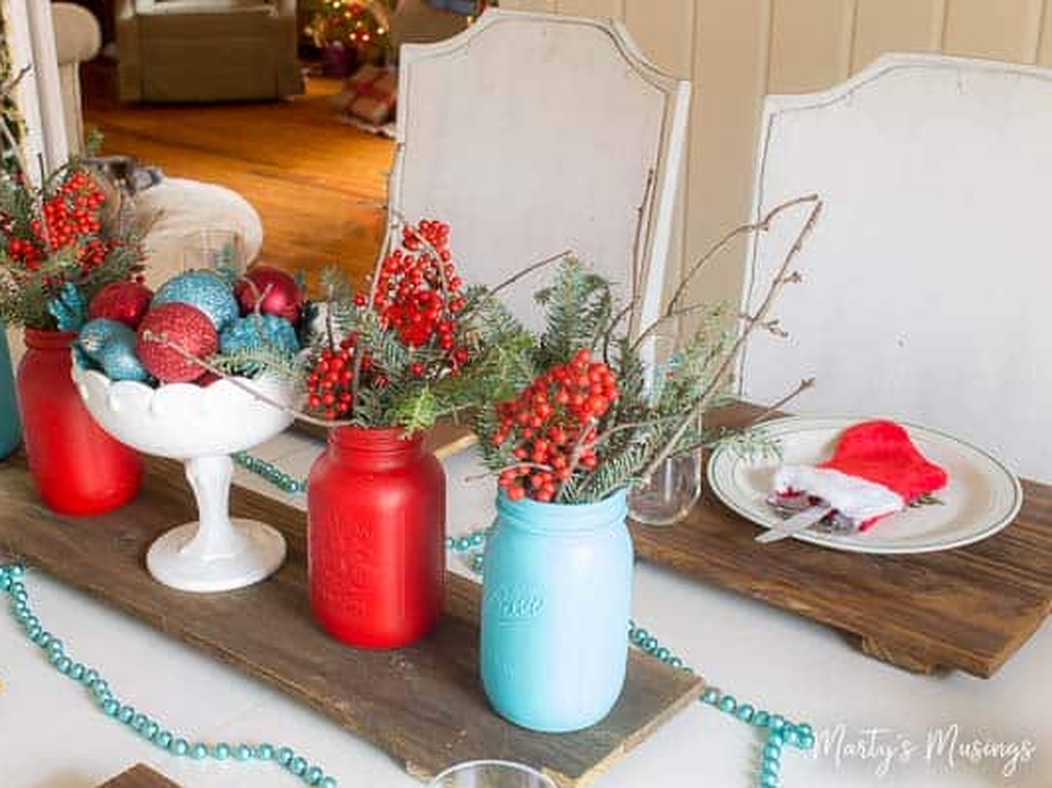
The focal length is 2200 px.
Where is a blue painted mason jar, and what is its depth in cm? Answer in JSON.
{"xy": [555, 613], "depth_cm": 146.0}
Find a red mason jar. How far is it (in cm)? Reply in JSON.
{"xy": [375, 538], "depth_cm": 155.3}
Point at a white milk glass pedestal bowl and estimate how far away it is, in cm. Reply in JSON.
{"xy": [204, 469], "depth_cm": 168.8}
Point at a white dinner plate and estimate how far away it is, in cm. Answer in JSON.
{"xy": [897, 532], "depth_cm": 169.3}
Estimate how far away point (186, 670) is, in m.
1.60
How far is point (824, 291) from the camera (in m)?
2.12
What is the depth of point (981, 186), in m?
2.00
